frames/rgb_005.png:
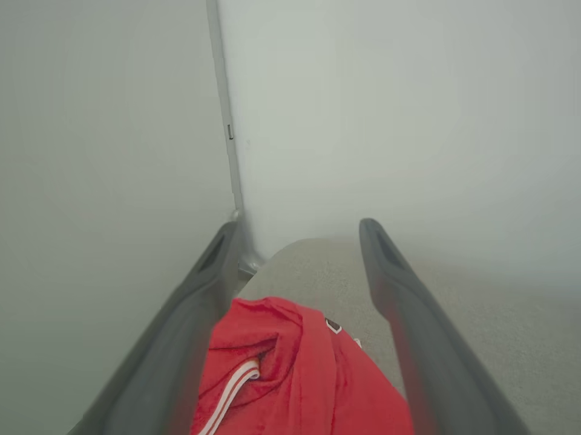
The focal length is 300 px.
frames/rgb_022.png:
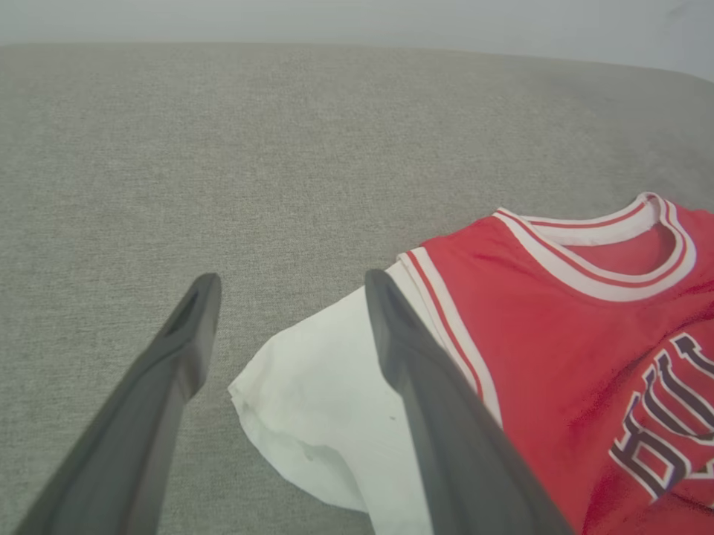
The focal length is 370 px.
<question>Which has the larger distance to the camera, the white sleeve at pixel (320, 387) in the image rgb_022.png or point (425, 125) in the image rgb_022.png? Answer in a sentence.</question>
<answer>Point (425, 125) in the image rgb_022.png is more distant.</answer>
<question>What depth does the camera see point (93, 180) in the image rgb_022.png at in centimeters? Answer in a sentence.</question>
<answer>It's about 22.1 centimeters away.</answer>
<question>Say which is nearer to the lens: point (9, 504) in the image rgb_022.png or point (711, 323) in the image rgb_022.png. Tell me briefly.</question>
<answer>Going with point (9, 504) in the image rgb_022.png.</answer>
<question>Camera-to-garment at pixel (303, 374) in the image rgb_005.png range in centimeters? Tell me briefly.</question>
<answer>Depth: 25.1 centimeters.</answer>
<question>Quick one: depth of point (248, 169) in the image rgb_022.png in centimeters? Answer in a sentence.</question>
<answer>It's 25.0 centimeters away.</answer>
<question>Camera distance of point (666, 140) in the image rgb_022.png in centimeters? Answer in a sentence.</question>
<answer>Its depth is about 38.4 centimeters.</answer>
